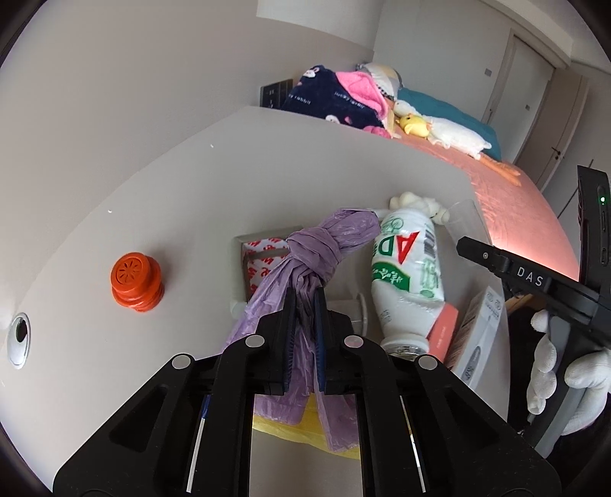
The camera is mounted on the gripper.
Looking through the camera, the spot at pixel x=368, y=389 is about 5.5 cm away.
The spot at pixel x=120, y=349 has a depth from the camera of 12.0 cm.
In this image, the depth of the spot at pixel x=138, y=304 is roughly 13.0 cm.
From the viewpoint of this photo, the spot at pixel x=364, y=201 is 26.3 cm away.
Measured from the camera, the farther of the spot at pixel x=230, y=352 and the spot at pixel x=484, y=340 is the spot at pixel x=484, y=340.
